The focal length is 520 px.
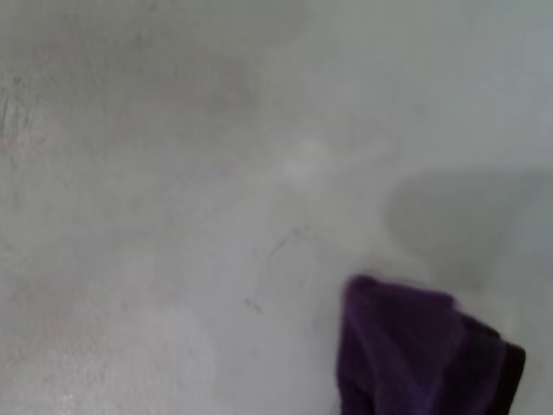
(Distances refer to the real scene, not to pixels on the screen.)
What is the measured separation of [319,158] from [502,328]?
0.336ft

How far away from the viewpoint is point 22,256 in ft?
0.68

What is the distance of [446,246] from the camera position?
0.22m

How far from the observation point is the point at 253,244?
21.5 centimetres

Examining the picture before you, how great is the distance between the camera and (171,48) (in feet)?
0.76

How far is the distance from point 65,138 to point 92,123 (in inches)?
0.49

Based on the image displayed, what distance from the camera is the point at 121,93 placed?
22.5cm

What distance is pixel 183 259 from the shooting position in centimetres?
21.1

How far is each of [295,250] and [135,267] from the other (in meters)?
0.07

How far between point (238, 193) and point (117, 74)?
0.07m

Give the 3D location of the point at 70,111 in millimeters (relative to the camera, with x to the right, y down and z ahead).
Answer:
(-89, -41, 221)

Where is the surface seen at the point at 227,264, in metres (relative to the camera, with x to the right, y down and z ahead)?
(-0.022, 0.023, 0.213)

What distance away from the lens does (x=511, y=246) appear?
0.733ft

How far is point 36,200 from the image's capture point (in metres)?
0.21

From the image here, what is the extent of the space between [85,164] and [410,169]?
0.14 meters

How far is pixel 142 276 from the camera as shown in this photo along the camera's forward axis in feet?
0.69

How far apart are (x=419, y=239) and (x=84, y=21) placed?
173 millimetres

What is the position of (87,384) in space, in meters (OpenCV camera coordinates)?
(-0.073, 0.066, 0.197)
